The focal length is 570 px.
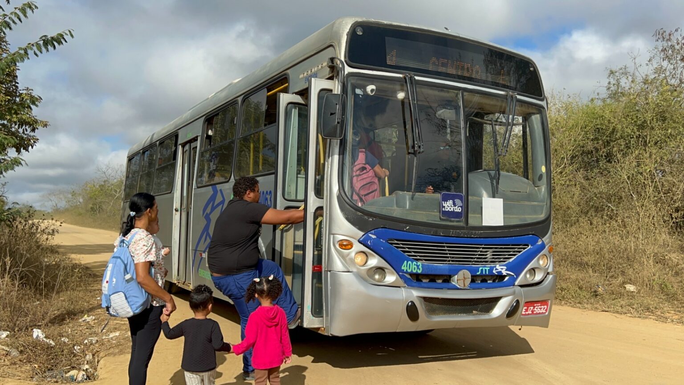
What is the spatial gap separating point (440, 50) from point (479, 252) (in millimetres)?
2048

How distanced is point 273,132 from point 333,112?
1.46m

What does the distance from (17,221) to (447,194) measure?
11140mm

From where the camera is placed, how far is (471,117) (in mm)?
5672

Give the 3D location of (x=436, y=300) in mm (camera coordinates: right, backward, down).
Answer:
(866, -5227, 992)

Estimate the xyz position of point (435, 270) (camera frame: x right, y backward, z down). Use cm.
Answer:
(85, -520, 71)

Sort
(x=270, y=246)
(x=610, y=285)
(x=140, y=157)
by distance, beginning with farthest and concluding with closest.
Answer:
1. (x=140, y=157)
2. (x=610, y=285)
3. (x=270, y=246)

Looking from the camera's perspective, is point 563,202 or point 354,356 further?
point 563,202

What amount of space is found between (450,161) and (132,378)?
332 cm

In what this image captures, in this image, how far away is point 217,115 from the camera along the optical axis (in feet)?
26.9

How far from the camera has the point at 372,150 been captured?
17.4 feet

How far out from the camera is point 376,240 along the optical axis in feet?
16.5

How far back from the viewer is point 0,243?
34.0ft

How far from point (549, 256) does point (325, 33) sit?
3.22 metres

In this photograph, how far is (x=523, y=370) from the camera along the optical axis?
5.72 meters

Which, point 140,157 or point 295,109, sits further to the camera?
point 140,157

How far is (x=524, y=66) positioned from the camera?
627cm

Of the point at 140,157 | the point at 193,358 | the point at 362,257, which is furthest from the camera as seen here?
the point at 140,157

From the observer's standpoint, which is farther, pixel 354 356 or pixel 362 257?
pixel 354 356

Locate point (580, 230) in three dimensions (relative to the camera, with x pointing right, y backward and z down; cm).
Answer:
(514, -1228, 81)

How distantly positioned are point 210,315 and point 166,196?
2.76m

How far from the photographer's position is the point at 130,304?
152 inches

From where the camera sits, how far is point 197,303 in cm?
402
